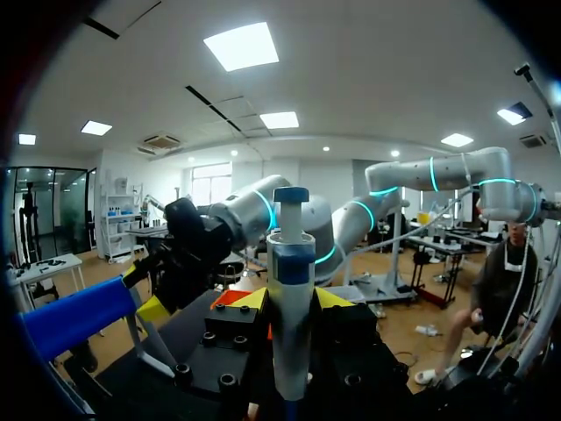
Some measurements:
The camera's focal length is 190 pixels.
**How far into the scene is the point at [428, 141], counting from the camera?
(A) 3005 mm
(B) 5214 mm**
(A)

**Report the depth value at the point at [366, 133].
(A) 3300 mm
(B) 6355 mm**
(A)

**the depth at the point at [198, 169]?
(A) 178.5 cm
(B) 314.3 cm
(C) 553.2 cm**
(C)

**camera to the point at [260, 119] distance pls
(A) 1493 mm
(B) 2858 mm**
(B)

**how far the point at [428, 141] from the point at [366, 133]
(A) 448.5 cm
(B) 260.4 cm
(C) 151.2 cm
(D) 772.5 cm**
(C)

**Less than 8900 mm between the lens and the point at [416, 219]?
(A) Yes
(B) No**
(A)

